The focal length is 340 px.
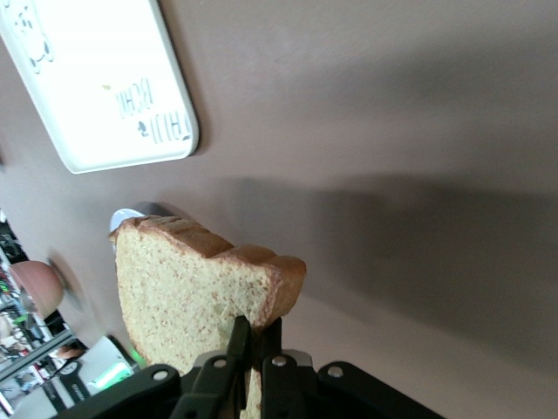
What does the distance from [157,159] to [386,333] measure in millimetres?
296

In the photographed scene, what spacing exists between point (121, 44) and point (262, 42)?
0.19 m

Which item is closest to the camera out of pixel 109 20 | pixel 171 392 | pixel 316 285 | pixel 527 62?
pixel 171 392

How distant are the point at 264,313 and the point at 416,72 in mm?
151

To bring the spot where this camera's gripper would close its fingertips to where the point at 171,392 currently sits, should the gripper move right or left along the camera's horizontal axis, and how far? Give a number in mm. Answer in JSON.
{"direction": "left", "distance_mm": 24}

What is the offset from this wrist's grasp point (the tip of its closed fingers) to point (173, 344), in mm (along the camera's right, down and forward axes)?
(-46, 10, 13)

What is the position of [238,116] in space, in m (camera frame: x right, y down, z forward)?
(-0.036, -0.079, 0.283)

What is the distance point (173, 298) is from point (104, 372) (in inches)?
33.45

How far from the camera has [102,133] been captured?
0.45 m

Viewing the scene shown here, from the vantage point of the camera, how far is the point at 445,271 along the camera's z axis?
0.731ft

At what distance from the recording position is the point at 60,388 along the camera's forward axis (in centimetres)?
82.3

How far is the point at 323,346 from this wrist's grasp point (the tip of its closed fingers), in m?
0.20

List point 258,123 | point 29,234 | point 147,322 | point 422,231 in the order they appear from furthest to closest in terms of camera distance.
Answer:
point 29,234, point 258,123, point 422,231, point 147,322

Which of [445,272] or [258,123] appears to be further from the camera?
[258,123]

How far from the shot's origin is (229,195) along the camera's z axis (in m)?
0.34

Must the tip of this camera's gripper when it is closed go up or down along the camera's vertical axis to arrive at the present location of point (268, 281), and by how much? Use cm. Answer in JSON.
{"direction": "up", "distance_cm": 3.1}

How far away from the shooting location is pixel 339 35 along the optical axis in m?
0.20

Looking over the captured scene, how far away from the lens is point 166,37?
0.29 meters

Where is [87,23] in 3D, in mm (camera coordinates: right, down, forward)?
(-209, -202, 360)

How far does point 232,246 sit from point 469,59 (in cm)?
15.2

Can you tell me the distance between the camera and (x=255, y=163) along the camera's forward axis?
0.960 feet

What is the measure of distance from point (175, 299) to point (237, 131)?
0.17 m

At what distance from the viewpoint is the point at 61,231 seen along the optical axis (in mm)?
811

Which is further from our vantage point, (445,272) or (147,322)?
(445,272)

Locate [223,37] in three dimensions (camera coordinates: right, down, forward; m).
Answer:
(-0.044, -0.133, 0.258)

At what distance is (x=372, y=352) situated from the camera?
299mm
